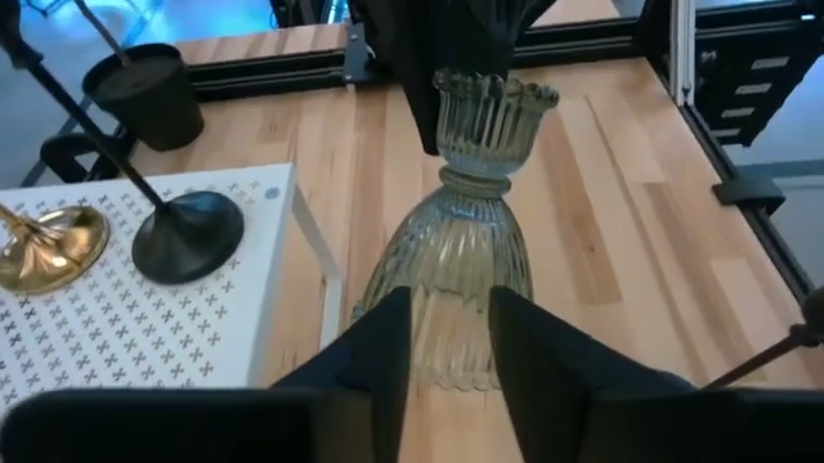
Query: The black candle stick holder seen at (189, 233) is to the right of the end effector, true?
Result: Nope.
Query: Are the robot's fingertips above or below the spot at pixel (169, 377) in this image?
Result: The robot's fingertips appear above the spot at pixel (169, 377) in the image.
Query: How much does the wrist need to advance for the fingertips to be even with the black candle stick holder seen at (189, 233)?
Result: About 13.8 cm along the axis.
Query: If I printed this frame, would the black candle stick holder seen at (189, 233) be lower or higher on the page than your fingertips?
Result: In the frame, the black candle stick holder seen at (189, 233) appears higher than the fingertips.
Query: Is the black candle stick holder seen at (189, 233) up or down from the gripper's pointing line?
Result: The gripper should go down.
